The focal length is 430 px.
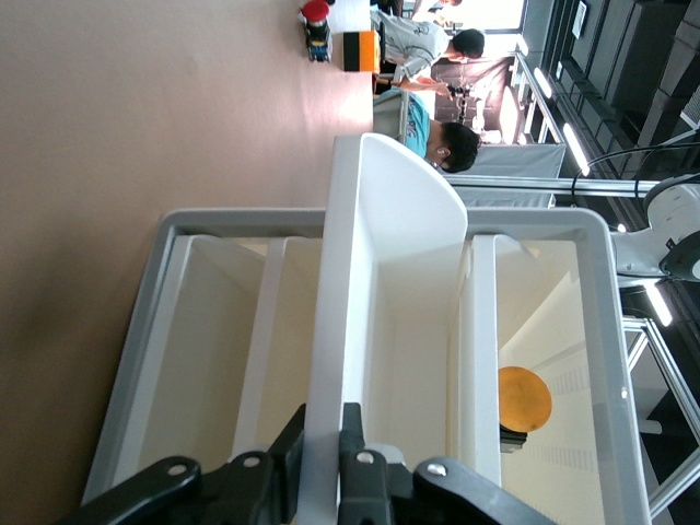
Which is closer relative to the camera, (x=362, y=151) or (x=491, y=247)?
(x=362, y=151)

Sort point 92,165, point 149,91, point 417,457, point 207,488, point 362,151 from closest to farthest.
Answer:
point 207,488 < point 362,151 < point 92,165 < point 149,91 < point 417,457

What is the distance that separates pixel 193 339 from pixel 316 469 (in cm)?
19.0

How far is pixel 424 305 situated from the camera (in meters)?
0.331

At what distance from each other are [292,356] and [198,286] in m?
0.085

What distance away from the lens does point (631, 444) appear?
20.9 cm

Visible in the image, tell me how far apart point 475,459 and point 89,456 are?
0.704 feet

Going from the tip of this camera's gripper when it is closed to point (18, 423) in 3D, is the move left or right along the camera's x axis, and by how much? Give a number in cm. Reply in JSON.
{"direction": "left", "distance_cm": 14.6}

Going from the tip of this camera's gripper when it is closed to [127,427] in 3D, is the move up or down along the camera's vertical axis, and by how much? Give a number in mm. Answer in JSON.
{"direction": "down", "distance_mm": 30}

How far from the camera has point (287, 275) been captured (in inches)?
11.02

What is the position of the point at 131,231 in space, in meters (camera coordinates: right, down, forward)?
(-0.139, -0.023, 0.265)

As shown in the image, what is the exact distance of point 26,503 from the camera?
0.203m

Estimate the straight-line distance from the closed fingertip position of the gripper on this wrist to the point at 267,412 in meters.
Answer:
0.097

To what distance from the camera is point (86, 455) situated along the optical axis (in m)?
0.238

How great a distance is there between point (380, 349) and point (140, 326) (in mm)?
156

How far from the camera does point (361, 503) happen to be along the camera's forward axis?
0.299 ft

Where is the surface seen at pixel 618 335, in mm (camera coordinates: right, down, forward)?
(145, 37, 229)

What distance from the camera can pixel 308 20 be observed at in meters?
0.567

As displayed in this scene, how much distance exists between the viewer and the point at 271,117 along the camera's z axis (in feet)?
1.606

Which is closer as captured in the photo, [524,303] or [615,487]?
[615,487]

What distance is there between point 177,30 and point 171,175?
0.104m

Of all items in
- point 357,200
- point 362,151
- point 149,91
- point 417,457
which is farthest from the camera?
point 417,457

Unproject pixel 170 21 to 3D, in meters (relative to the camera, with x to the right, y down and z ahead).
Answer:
(-0.127, -0.170, 0.291)

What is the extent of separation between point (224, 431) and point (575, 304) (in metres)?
0.276

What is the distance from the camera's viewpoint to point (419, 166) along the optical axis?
20.5cm

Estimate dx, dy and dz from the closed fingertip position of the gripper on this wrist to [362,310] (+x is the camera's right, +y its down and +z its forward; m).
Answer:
(0.015, -0.038, 0.073)
